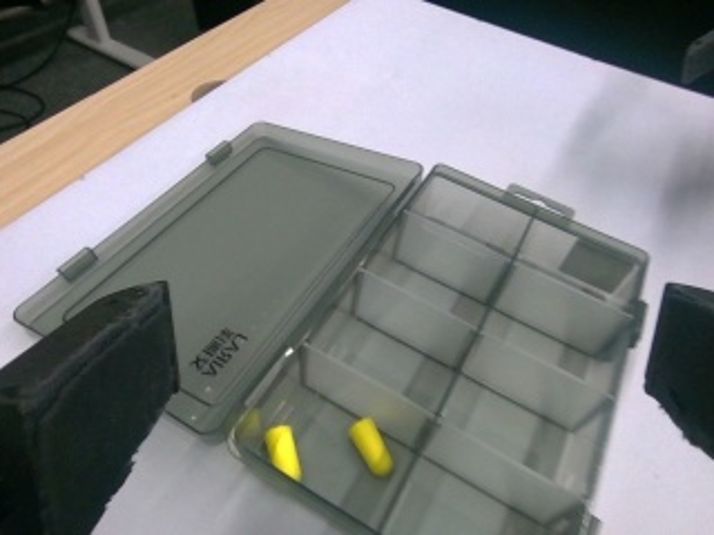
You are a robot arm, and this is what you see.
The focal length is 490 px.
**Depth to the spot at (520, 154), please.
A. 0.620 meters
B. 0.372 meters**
B

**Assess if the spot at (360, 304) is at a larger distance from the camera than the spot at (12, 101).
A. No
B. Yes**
A

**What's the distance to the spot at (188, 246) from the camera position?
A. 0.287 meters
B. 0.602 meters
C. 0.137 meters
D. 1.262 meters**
A

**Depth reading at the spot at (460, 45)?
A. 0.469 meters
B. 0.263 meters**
A

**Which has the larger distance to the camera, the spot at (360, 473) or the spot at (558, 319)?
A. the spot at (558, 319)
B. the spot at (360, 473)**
A

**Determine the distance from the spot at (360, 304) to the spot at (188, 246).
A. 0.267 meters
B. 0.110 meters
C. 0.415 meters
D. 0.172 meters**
B

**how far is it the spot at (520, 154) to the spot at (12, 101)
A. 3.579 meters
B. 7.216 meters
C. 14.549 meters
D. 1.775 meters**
D

